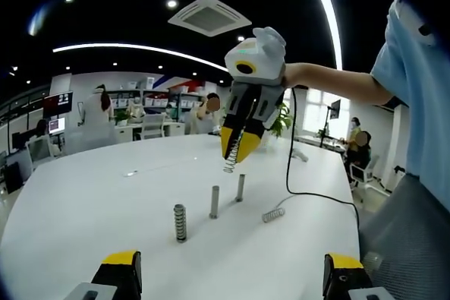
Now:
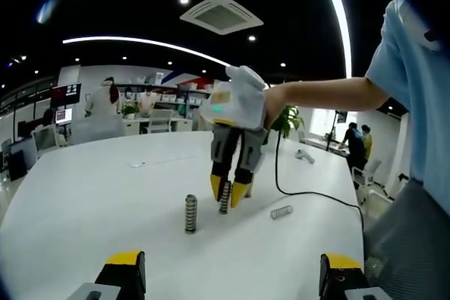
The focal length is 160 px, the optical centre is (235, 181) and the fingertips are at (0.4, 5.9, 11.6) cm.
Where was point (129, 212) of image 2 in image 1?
[122, 222]
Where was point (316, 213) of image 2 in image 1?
[310, 213]
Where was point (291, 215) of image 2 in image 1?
[283, 217]
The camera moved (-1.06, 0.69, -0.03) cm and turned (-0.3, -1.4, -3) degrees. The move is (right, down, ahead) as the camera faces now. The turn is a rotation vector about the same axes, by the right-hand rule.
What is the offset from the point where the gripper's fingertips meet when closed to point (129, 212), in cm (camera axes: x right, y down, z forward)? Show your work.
Same point in image 1: (122, 222)
Lens distortion: too large to triangulate
Depth ≈ 22.5 cm
Right of the camera ≈ -17.9 cm
Down from the camera ≈ 5.2 cm
Offset = (right, down, depth) - fingertips = (-17.9, 5.2, 22.5) - (0.4, 5.9, 11.6) = (-18.3, -0.7, 10.9) cm
Between the fingers? no
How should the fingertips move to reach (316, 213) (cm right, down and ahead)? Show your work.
Same point in image 1: (310, 213)
Lens distortion: too large to triangulate
Depth ≈ 32.0 cm
Right of the camera ≈ 17.9 cm
Down from the camera ≈ 7.0 cm
Offset = (right, down, depth) - fingertips = (17.9, 7.0, 32.0) - (0.4, 5.9, 11.6) = (17.5, 1.1, 20.4) cm
Between the fingers? no
